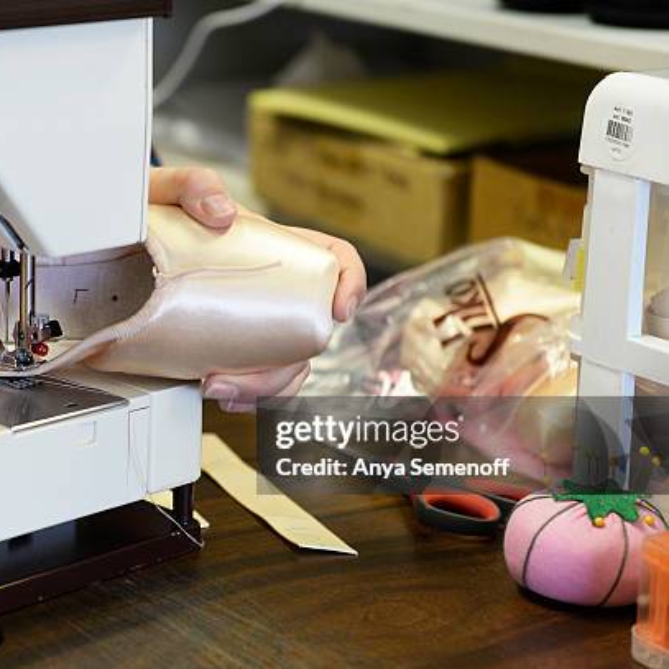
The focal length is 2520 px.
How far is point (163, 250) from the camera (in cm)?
119.4
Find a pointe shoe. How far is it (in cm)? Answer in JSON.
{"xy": [186, 298], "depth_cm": 118.1}
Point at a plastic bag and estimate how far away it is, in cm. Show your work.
Pixel: (472, 347)
Endpoints: (354, 321), (574, 373)
Apparent size = √((574 - 354)² + (373 - 321)²) = 226 px
Actual size ≈ 13.4 cm
Depth = focal length · actual size / apparent size = 2520 · 13.4 / 226 = 149.4 cm
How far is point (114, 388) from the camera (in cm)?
120.8
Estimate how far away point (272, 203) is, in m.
2.218
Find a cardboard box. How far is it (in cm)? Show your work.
Pixel: (360, 188)
Endpoints: (250, 147), (464, 227)
Apparent size = √((464 - 250)² + (227 - 147)²) = 228 px
Actual size ≈ 18.8 cm
Depth = focal length · actual size / apparent size = 2520 · 18.8 / 228 = 207.8 cm
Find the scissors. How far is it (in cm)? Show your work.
Pixel: (467, 505)
Endpoints: (415, 510), (531, 492)
Apparent size = √((531 - 415)² + (510 - 492)²) = 117 px
Actual size ≈ 6.0 cm
Depth = focal length · actual size / apparent size = 2520 · 6.0 / 117 = 129.2 cm
